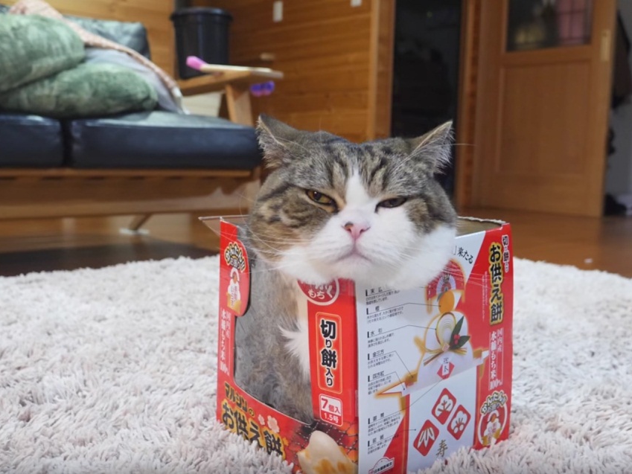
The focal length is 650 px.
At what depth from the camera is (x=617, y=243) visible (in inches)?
108

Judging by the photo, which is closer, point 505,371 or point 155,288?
point 505,371

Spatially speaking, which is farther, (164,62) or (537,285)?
(164,62)

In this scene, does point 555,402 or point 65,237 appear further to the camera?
point 65,237

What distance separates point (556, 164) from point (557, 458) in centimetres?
367

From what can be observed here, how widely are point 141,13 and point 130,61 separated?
5.54 feet

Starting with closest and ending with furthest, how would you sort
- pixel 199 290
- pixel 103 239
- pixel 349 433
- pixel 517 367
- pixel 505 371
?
pixel 349 433 → pixel 505 371 → pixel 517 367 → pixel 199 290 → pixel 103 239

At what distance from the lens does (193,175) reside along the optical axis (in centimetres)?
216

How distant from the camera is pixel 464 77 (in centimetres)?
440

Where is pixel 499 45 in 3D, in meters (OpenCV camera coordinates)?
(1.23, -1.28, 4.29)

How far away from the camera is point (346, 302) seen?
2.01 ft

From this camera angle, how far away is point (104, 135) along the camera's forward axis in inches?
75.3

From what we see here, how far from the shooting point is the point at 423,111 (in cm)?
465

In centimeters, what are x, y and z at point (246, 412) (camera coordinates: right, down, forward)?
(-8, 21, 77)

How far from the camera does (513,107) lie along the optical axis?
429cm

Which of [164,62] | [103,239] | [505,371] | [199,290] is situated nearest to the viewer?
[505,371]

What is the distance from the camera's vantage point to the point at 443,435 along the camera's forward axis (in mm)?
718

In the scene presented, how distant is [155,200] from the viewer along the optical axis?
2170mm

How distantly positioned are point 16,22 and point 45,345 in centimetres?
108

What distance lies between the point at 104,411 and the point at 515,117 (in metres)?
3.92

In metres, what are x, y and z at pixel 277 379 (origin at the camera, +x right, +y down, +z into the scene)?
(-0.04, 0.15, 0.71)

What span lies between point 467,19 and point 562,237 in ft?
6.69

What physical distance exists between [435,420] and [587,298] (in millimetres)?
1021
